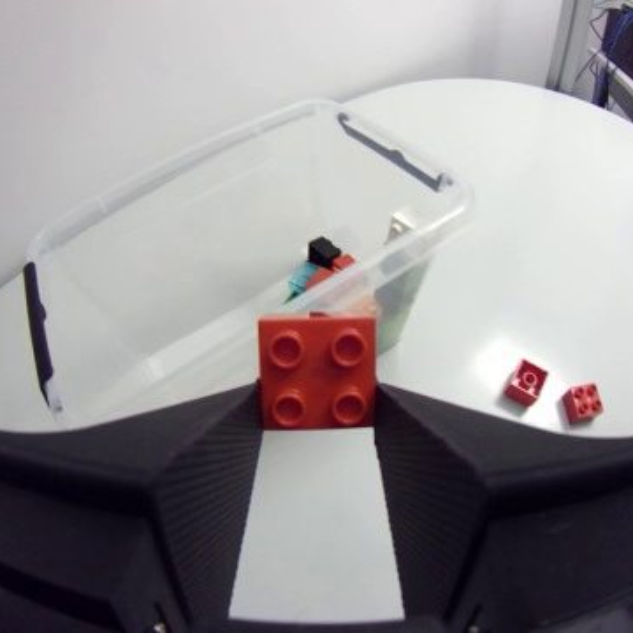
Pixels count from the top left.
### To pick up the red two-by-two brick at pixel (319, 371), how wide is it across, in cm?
3.1

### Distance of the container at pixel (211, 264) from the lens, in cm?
36.2

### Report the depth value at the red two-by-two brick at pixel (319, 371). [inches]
4.1

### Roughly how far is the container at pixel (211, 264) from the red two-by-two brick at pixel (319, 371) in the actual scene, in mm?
279

